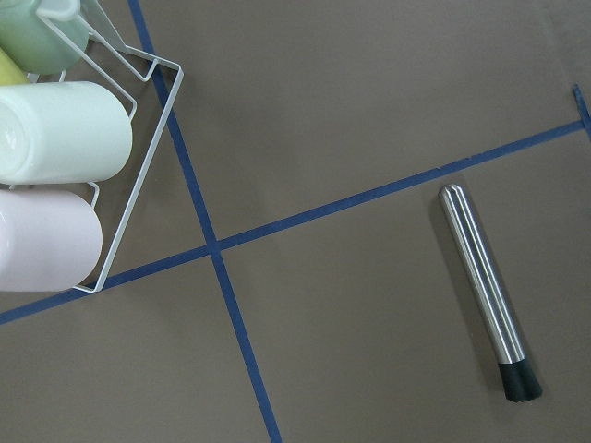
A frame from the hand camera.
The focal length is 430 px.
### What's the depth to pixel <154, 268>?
Around 40.6 cm.

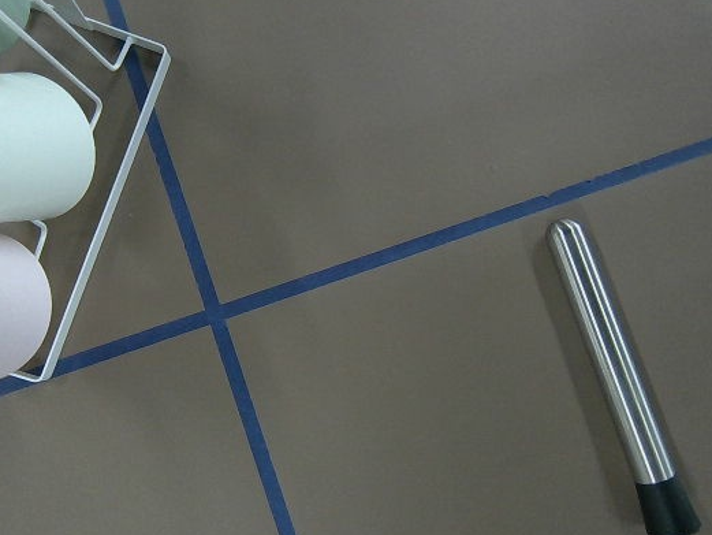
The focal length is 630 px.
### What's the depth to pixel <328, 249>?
Around 42.0 cm.

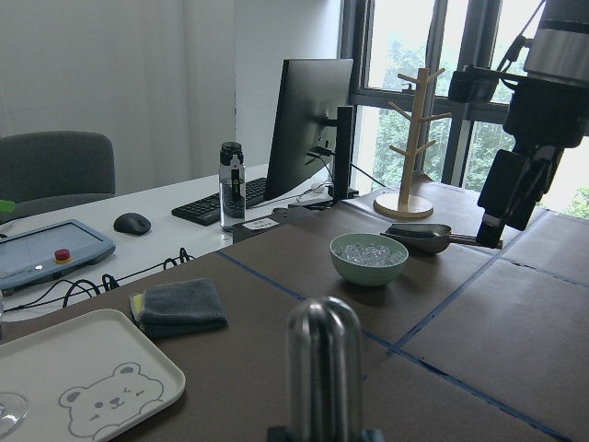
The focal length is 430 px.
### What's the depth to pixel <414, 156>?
Around 104.5 cm.

